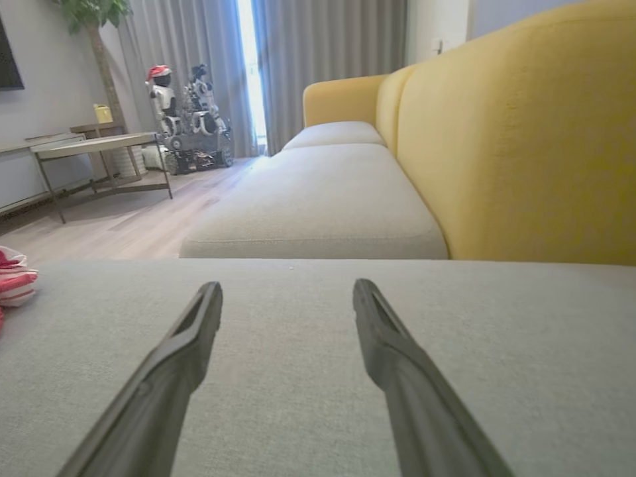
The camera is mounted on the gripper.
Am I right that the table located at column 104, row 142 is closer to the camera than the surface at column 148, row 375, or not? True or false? False.
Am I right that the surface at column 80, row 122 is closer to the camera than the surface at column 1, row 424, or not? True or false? False.
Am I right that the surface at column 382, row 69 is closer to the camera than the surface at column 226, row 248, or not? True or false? False.
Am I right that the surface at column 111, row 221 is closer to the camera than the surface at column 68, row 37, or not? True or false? True.
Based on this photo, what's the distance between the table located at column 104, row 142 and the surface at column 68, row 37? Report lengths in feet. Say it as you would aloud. Five feet.
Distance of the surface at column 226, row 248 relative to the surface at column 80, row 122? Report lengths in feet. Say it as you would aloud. Ten feet.
